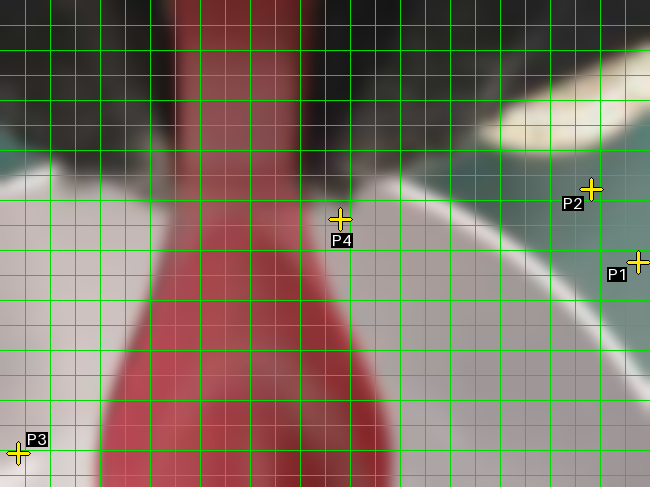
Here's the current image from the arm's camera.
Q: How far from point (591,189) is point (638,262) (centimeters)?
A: 1.7 cm
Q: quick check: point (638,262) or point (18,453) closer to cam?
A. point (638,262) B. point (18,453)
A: B
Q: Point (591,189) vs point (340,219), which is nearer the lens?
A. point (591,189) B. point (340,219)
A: B
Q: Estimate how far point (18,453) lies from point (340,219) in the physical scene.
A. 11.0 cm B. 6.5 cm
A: B
